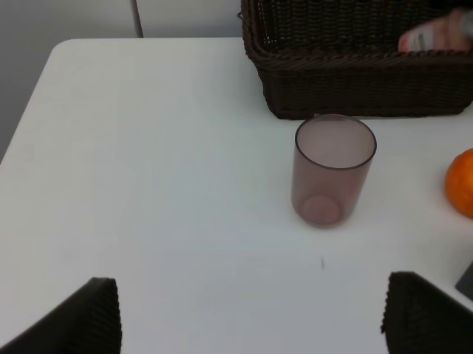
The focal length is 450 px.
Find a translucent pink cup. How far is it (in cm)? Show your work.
Position in the image: (335, 145)
Edges: (329, 225), (338, 115)
Apparent size = sqrt((338 - 329)^2 + (225 - 115)^2) = 110 px
Physical size ≈ 10.4 cm
Distance from the camera = focal length * physical size / apparent size = 450 * 10.4 / 110 = 42.5 cm
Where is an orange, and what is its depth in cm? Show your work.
Position in the image: (459, 178)
Edges: (458, 155), (458, 210)
Apparent size = 210 - 155 = 55 px
Physical size ≈ 5.4 cm
Distance from the camera = focal length * physical size / apparent size = 450 * 5.4 / 55 = 44.2 cm
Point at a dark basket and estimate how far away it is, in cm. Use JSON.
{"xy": [326, 57], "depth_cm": 45.8}
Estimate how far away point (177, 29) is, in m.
0.668
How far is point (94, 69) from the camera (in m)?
0.599
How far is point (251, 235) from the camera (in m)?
0.433
